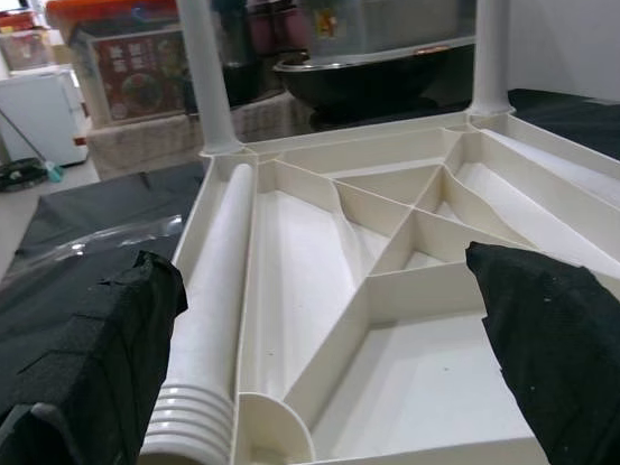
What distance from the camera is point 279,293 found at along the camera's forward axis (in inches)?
11.81

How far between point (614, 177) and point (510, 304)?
327 mm

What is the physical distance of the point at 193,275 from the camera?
0.28m

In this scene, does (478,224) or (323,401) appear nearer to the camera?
(323,401)

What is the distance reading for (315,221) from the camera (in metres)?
0.39

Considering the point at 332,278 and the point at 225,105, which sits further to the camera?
the point at 225,105

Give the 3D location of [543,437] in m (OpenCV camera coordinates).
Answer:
(0.040, 0.035, 0.081)

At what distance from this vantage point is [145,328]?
83 mm

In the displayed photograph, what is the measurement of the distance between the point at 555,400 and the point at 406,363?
0.16 m

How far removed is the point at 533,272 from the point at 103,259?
38.0 centimetres

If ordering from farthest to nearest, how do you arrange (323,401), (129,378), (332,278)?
(332,278) > (323,401) > (129,378)

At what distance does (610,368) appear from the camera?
6.4 centimetres

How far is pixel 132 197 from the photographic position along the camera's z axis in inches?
21.00

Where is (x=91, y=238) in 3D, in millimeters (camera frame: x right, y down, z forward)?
(-211, 6, 443)

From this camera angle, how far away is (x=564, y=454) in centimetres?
7.5

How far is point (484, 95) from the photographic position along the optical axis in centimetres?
52.8

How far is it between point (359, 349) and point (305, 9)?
848mm

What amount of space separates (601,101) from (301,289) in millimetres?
632

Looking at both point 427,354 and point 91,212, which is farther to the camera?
point 91,212

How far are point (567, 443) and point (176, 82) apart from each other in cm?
108.3

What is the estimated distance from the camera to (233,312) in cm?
24.2

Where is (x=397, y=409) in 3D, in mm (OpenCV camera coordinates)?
(39, 79, 209)

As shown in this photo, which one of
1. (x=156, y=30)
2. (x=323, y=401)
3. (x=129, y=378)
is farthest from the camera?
(x=156, y=30)
